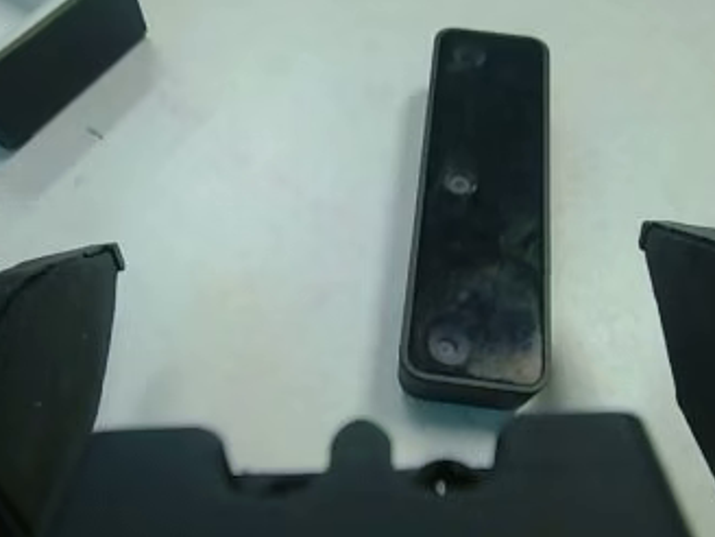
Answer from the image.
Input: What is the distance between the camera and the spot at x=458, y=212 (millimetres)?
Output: 129
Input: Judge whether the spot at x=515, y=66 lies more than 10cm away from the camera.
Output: Yes
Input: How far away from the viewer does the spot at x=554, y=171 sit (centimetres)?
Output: 15.5
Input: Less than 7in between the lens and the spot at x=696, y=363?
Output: Yes
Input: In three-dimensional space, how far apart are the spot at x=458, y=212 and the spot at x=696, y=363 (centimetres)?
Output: 5.2
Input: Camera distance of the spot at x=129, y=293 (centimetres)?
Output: 13.8
